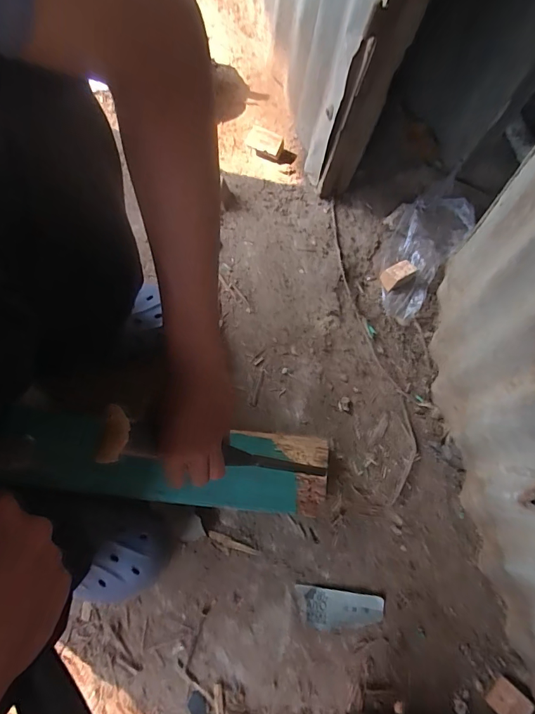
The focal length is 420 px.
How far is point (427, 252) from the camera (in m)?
0.64
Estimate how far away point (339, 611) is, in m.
0.51
